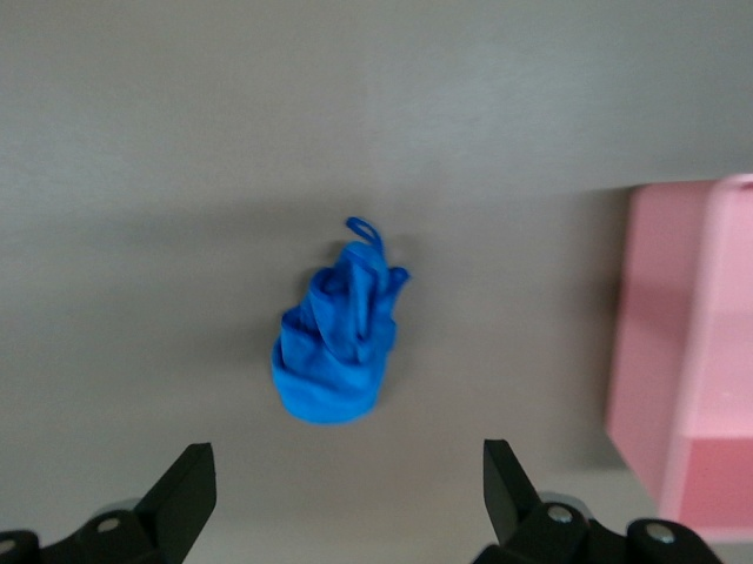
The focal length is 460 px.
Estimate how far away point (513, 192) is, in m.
0.342
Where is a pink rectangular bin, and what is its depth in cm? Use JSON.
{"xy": [680, 394], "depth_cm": 28.9}
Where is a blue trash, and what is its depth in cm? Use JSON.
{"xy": [335, 341], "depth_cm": 31.9}
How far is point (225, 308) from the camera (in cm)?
36.3
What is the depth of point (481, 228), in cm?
34.9
